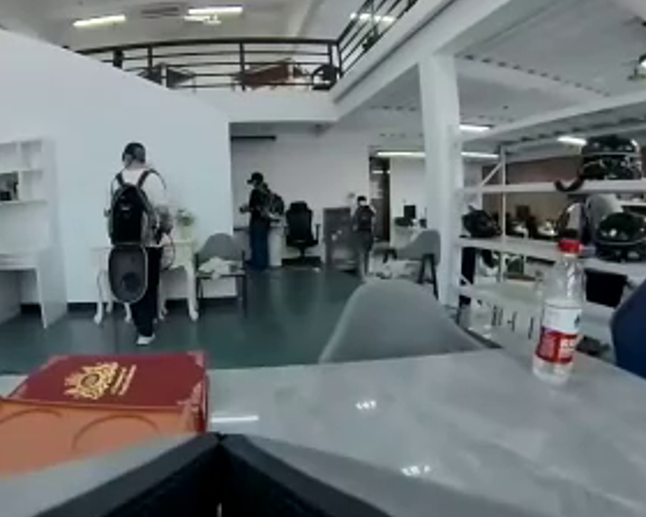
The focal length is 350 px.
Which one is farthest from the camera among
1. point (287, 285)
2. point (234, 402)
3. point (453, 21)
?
point (287, 285)

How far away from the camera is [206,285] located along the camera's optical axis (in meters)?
3.49

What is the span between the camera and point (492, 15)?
2217 millimetres

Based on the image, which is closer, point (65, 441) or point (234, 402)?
point (65, 441)

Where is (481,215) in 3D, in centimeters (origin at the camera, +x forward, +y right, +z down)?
(301.6, 136.1, -35.9)

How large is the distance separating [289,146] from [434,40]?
328.1 cm

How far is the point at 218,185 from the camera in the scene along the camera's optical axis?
11.085 ft

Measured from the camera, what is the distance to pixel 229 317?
10.430ft

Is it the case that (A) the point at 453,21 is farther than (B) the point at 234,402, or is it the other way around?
(A) the point at 453,21

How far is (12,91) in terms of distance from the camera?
8.086ft

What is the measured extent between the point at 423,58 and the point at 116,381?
3478 millimetres

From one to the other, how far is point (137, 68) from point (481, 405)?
237.94 inches

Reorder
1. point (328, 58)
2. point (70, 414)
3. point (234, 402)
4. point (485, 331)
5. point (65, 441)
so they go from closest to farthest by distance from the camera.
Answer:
1. point (65, 441)
2. point (70, 414)
3. point (234, 402)
4. point (485, 331)
5. point (328, 58)

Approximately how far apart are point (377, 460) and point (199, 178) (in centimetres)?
337.3

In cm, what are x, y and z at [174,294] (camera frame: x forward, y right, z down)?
(329.8, -149.5, 36.9)

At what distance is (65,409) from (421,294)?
3.157 feet

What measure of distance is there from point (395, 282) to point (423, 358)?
0.45 meters

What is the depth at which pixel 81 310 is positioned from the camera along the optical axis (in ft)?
10.12

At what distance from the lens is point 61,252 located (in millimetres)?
2904

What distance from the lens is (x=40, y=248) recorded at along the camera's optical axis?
268.0 cm

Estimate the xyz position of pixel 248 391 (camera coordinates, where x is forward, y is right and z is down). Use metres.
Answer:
(0.516, -0.111, 0.209)

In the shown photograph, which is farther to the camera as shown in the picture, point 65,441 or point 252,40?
point 252,40

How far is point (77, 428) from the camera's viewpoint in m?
0.27
